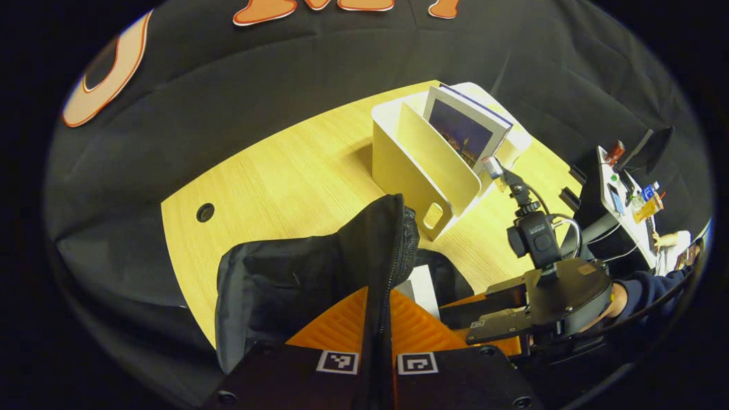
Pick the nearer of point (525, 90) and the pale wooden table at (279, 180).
the pale wooden table at (279, 180)
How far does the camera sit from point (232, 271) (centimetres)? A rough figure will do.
32cm
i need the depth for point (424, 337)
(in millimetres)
79mm
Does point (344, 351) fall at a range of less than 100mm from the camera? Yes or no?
yes
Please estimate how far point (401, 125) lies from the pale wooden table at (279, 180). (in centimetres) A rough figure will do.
32cm
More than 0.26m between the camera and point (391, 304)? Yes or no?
no
